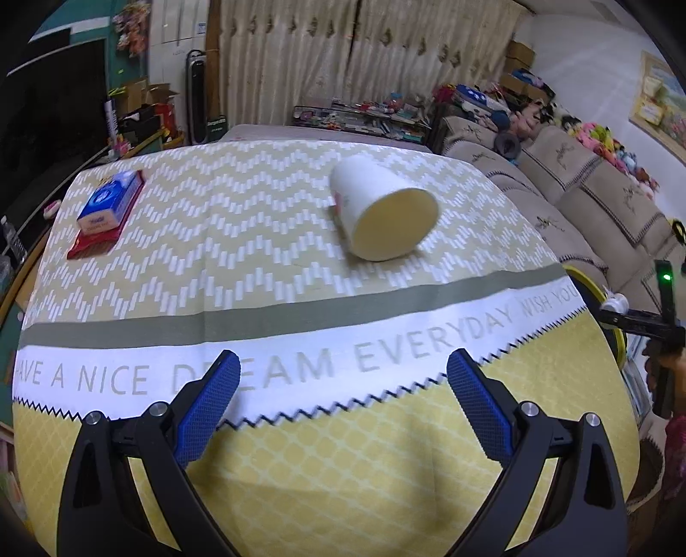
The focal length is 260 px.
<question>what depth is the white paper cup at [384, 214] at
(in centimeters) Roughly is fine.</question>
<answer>17 centimeters.</answer>
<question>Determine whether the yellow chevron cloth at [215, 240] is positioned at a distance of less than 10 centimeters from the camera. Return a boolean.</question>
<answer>False</answer>
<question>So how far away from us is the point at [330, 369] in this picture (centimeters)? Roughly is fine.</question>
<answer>14 centimeters.</answer>
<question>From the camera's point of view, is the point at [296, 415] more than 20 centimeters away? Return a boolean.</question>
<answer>False</answer>
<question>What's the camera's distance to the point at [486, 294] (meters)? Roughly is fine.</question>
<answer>0.20 meters.</answer>
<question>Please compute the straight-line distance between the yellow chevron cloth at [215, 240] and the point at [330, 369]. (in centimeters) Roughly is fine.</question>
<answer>13 centimeters.</answer>
